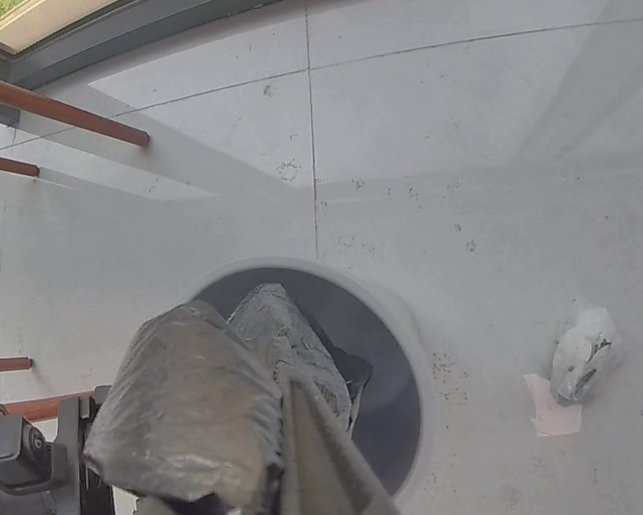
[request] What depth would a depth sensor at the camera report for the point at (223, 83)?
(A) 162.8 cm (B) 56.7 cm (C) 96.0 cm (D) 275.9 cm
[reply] B
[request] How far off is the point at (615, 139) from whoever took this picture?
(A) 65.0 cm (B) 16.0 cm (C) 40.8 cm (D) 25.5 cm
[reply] C
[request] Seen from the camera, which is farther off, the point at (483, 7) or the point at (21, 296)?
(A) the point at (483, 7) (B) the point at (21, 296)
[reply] B
